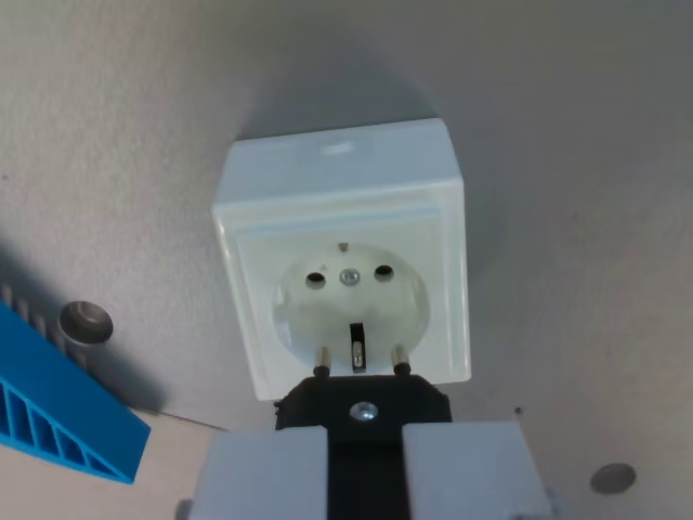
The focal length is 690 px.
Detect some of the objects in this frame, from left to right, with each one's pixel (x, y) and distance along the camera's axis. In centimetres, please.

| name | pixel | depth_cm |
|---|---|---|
| blue plastic part | [51, 410] | 21.7 |
| white power socket | [350, 243] | 16.7 |

